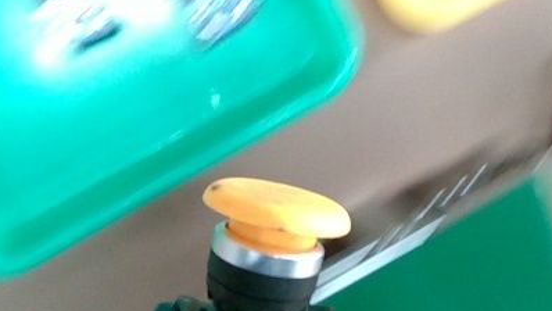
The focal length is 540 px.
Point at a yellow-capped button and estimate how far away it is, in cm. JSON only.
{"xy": [275, 217], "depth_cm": 13.2}
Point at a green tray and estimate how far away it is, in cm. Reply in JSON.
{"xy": [13, 143], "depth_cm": 30.3}
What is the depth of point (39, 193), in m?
0.311
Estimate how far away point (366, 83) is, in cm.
34.0
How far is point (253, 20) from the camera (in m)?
0.318
